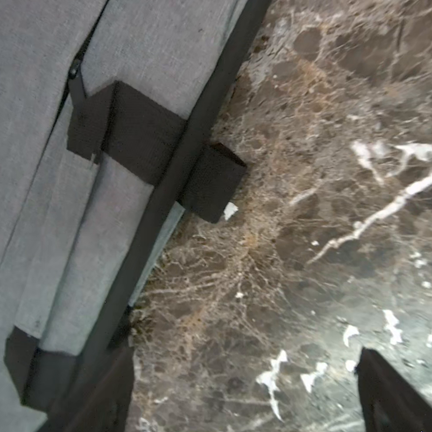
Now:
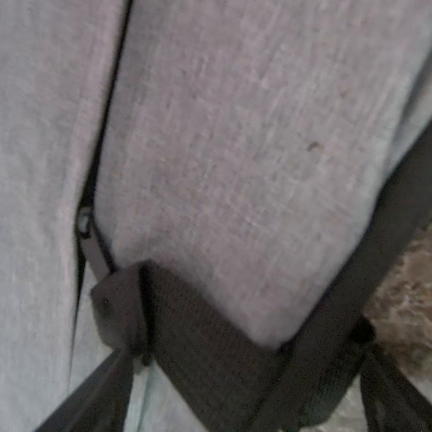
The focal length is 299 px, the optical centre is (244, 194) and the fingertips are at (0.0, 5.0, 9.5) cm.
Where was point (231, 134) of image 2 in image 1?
[167, 23]
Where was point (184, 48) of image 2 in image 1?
out of view
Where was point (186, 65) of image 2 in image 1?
out of view
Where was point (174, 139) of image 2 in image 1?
[138, 26]
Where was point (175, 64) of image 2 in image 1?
out of view
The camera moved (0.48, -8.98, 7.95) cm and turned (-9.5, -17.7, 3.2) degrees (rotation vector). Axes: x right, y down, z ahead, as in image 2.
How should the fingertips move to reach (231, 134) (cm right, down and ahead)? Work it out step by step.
In image 1: (167, 23)
Lens distortion: small, but non-square pixels can throw off triangulation
Estimated depth ≈ 7.8 cm
Right of the camera = (x − centre x) × depth / focal length = (231 − 244) × 7.8 / 299 = -0.3 cm
Down from the camera = (y − centre y) × depth / focal length = (134 − 194) × 7.8 / 299 = -1.6 cm
From the fingertips = (right, down, depth) − fingertips = (-0.3, -1.6, 7.8) − (0.0, 5.0, 9.5) = (-0.3, -6.6, -1.7) cm
If I closed now, would that point be between the fingertips? no
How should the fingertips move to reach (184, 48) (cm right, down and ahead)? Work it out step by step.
In image 1: out of view, so can't triangulate
Estimated depth ≈ 7.9 cm
Right of the camera ≈ -1.6 cm
Down from the camera ≈ -3.6 cm
From the fingertips = (right, down, depth) − fingertips = (-1.6, -3.6, 7.9) − (0.0, 5.0, 9.5) = (-1.6, -8.6, -1.6) cm
If I closed now, would that point be between the fingertips? no
